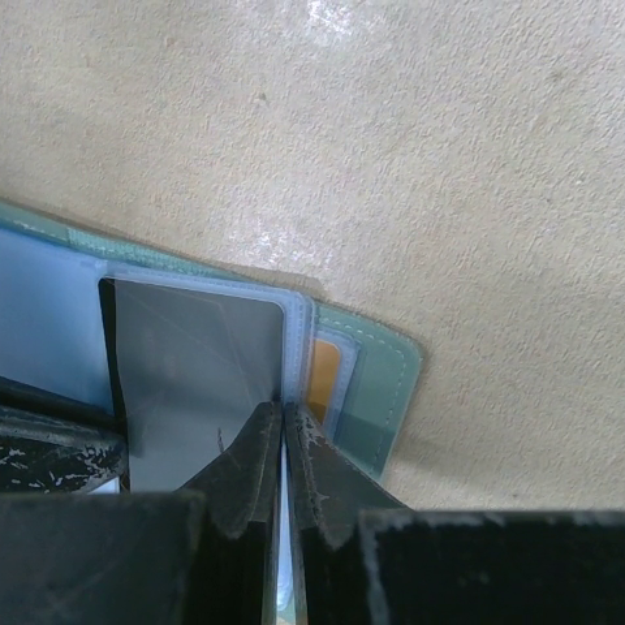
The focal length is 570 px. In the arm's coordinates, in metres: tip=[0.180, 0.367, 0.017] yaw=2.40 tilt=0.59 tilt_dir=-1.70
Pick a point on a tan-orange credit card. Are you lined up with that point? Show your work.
Tan-orange credit card: at (326, 352)
Going straight down, the gripper lands at: (298, 404)
Offset right in the image ≈ 0.009 m
Offset up in the image ≈ 0.017 m
Image right, in the arm's axes = (cos(yaw), sin(yaw)) = (cos(2.40), sin(2.40)) = (-0.737, 0.675)
Image up, in the arm's axes = (-sin(yaw), cos(yaw)) = (-0.675, -0.737)
Move = offset right * image right + offset up * image up = 0.009 * (-0.737, 0.675) + 0.017 * (-0.675, -0.737) = (-0.018, -0.006) m
New position = tip + move = (0.180, 0.367) + (-0.018, -0.006) = (0.162, 0.361) m
Length of the move = sqrt((-0.018)^2 + (-0.006)^2) = 0.019 m
Lined up (within 0.02 m)? 0.019 < 0.02, so yes
